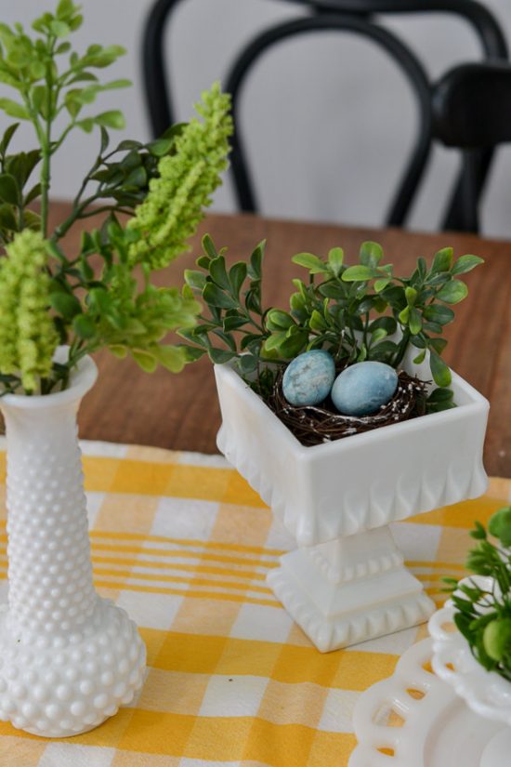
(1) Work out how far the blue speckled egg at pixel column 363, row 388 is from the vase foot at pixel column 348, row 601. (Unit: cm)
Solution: around 12.9cm
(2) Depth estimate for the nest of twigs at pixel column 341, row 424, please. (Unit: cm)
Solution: around 92.9cm
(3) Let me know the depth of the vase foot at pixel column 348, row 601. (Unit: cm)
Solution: around 98.3cm
